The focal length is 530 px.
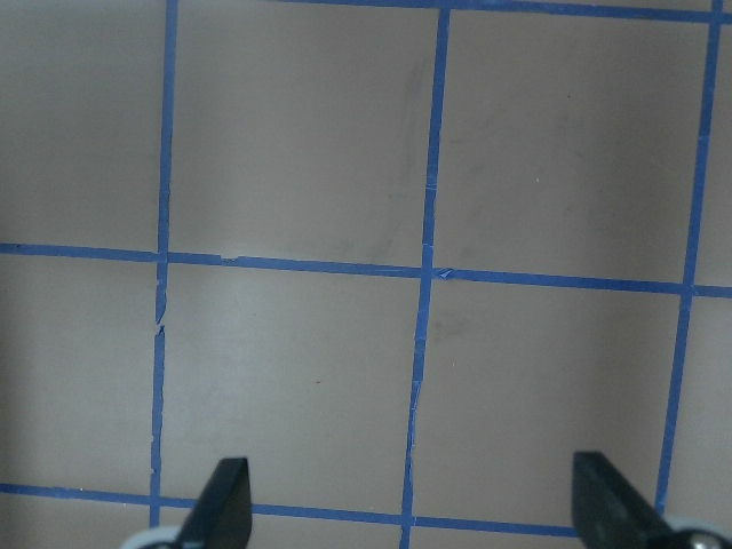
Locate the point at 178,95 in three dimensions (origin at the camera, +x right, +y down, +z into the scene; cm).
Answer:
(-16.8, -16.1, 47.3)

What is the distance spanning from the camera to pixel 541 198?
18.53 inches

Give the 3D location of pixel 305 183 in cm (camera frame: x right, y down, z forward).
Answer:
(-5.5, -8.3, 47.6)

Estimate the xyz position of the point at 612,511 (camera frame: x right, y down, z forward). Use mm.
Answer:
(56, 54, 121)

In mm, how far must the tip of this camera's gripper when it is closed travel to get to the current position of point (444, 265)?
330

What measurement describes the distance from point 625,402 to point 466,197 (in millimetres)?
237

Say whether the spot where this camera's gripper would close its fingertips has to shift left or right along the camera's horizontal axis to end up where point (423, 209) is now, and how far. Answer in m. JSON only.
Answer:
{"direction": "right", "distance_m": 0.038}

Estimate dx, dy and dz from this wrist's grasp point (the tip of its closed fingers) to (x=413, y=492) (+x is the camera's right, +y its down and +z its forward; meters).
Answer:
(0.031, 0.146, 0.339)

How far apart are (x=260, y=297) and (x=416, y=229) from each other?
0.16m

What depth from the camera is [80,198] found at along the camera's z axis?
1.588ft

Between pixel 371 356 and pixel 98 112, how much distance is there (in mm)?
330

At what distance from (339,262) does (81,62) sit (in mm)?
291

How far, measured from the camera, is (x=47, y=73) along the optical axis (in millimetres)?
475

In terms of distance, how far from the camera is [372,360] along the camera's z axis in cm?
48.9

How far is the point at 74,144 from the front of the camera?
480 millimetres

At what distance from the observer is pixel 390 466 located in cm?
49.7

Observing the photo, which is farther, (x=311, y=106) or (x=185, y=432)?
(x=185, y=432)

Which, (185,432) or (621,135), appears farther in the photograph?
(185,432)

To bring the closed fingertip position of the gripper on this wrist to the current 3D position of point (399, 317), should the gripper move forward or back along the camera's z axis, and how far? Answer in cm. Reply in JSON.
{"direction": "forward", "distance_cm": 32.4}

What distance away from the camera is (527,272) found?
1.566 feet

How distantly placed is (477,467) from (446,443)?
37 mm

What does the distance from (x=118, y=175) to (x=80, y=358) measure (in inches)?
6.89

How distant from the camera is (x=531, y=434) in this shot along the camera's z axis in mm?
490

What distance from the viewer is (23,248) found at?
1.609ft
